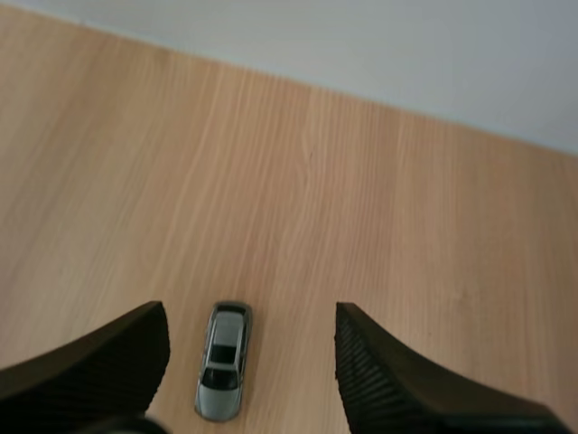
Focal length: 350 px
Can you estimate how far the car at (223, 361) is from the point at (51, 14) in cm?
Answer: approximately 31.9 centimetres
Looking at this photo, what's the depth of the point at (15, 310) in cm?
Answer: approximately 21.2 centimetres
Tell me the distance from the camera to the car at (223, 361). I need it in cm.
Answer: approximately 20.0 centimetres
